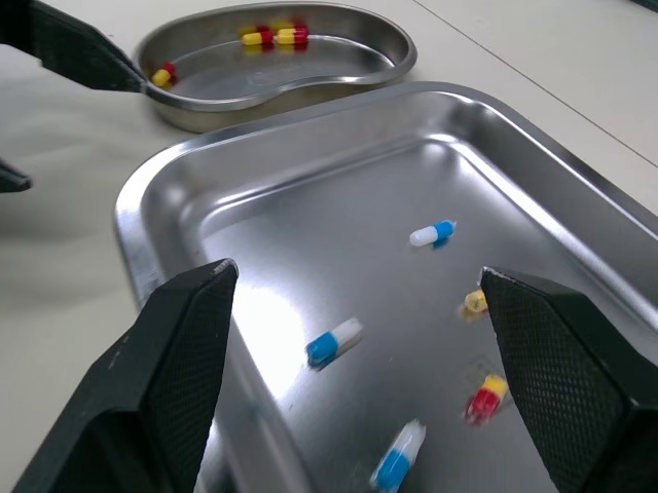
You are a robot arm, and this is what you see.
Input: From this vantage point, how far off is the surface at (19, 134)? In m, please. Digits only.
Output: 0.22
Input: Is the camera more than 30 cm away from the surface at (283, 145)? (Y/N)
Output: N
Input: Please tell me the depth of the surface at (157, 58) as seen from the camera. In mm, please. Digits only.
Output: 267
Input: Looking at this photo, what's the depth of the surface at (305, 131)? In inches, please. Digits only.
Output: 8
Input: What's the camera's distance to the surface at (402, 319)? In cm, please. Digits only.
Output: 17
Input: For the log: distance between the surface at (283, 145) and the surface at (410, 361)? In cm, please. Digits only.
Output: 12
